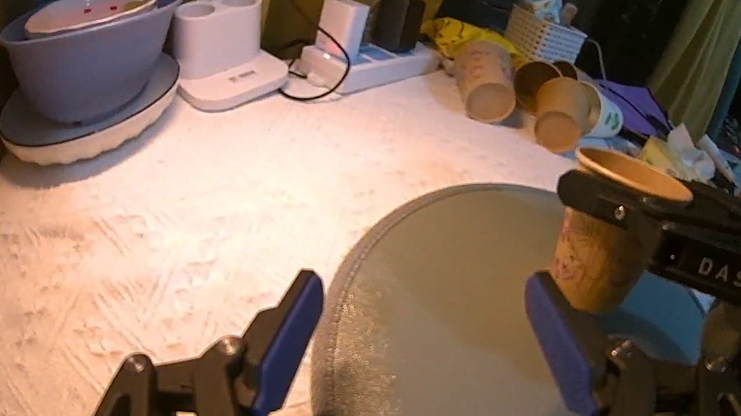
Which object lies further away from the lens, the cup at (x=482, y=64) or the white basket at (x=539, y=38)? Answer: It's the white basket.
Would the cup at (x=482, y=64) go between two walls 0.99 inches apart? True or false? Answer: False
